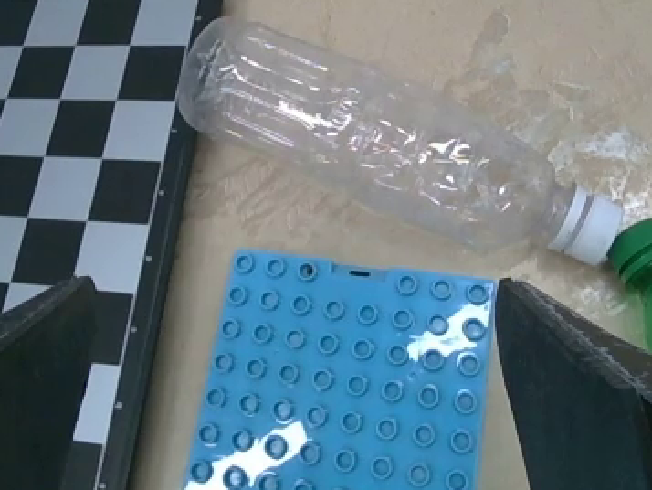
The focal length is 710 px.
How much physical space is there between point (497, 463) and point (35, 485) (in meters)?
0.242

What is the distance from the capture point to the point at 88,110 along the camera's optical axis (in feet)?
1.289

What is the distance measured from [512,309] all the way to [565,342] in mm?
29

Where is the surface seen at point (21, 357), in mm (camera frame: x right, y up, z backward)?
(-48, -17, -114)

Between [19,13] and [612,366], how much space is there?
0.428 meters

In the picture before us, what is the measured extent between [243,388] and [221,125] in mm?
122

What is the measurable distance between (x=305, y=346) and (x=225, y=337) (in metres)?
0.038

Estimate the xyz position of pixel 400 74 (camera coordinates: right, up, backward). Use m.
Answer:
(0.041, 0.094, -0.384)

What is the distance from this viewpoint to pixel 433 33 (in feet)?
1.269

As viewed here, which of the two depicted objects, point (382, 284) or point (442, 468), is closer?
point (442, 468)

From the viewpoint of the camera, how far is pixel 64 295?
0.134 m

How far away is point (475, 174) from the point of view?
30.8 cm

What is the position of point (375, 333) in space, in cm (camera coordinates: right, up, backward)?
(2.2, -4.0, -32.9)

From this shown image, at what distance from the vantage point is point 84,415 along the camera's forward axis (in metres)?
0.343

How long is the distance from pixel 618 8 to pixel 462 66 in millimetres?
89

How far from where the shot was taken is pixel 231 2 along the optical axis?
421 mm

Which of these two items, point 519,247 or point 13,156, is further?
point 13,156

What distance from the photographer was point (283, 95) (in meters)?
0.327

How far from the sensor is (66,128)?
0.392 meters

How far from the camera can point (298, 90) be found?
1.070 ft

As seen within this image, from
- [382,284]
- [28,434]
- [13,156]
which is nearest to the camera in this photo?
[28,434]

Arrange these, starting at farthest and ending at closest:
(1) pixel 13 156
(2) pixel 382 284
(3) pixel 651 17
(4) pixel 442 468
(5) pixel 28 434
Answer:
(1) pixel 13 156
(3) pixel 651 17
(2) pixel 382 284
(4) pixel 442 468
(5) pixel 28 434

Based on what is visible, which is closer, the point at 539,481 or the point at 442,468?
the point at 539,481
